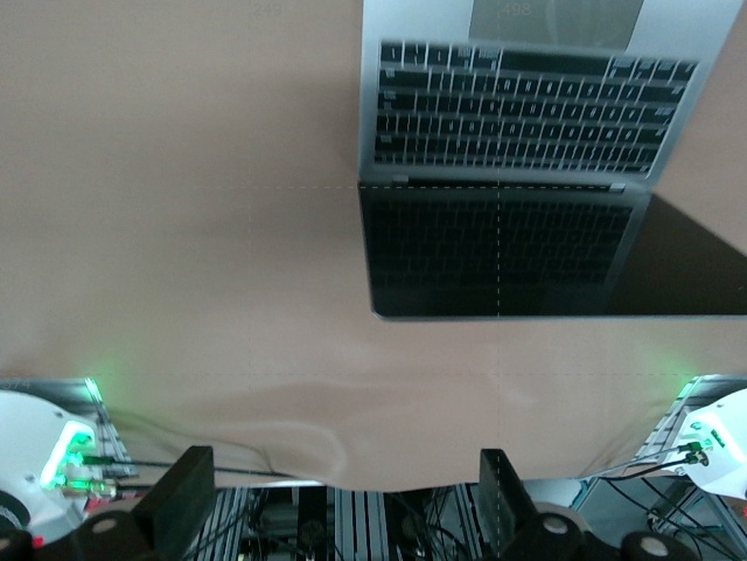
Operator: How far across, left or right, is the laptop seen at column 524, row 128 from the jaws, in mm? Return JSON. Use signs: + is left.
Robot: {"left_mm": -144}
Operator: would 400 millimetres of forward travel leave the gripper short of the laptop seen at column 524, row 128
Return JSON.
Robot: {"estimate": false}
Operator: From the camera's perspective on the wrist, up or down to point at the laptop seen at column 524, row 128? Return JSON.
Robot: {"estimate": "up"}
